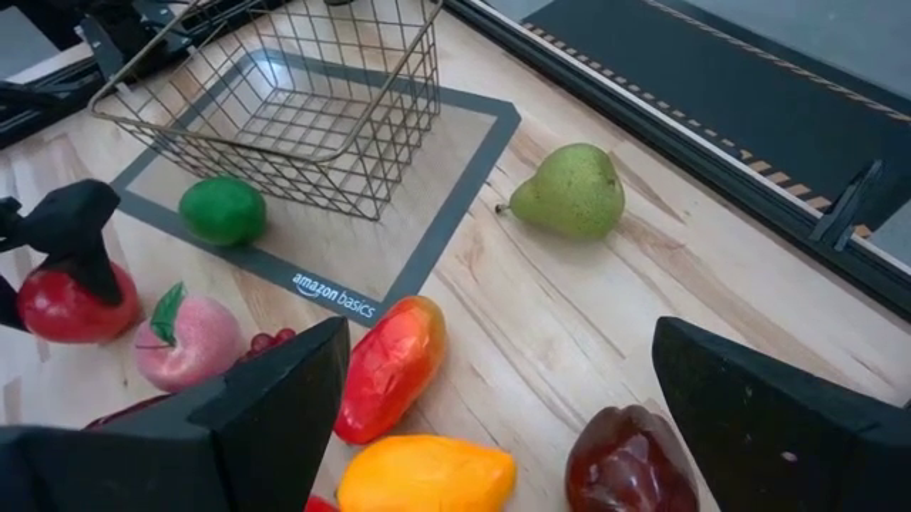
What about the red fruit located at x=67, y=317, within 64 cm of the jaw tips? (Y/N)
Y

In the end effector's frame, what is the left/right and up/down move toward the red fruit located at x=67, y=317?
32.8 cm to the left and 11.9 cm down

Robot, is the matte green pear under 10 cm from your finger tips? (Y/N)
N

